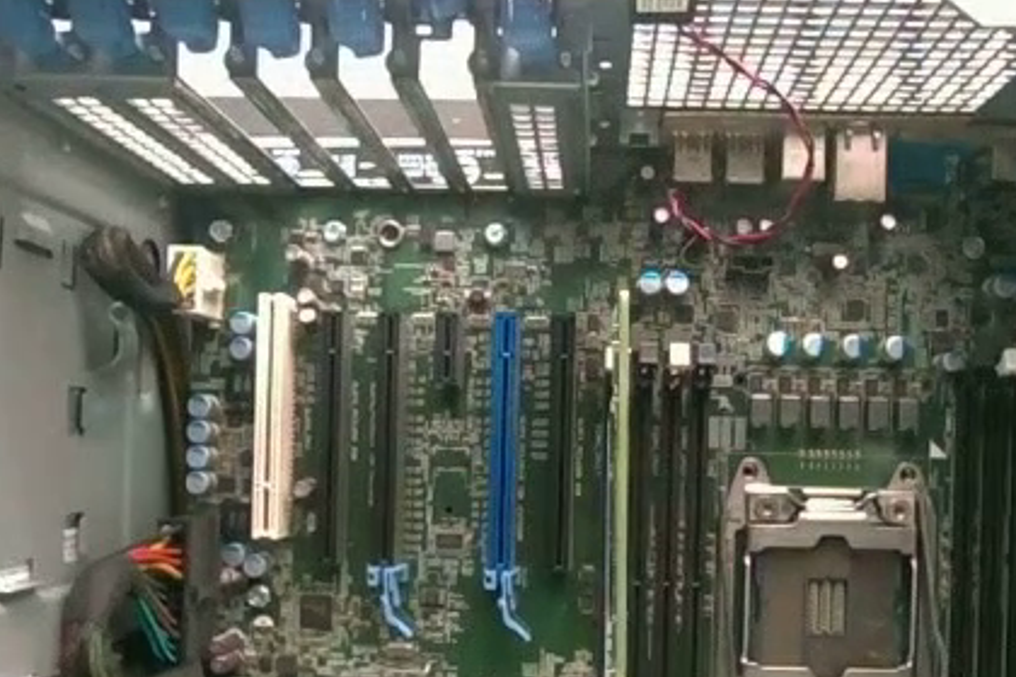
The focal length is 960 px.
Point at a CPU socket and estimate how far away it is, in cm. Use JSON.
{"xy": [823, 649], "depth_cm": 33.7}
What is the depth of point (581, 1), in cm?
23.0
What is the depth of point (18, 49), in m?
0.236
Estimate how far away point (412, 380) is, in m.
0.344
